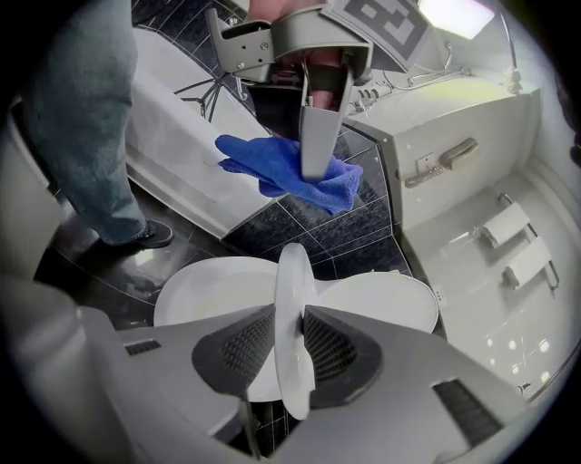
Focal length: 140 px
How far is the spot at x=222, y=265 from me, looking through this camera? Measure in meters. 0.282 meters
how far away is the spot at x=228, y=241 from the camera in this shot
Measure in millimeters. 743 millimeters
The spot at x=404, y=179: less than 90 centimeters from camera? Yes
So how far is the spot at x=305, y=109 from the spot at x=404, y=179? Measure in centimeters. 58.3 centimeters
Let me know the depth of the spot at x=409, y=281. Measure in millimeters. 410 millimeters
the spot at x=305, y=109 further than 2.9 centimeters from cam Yes
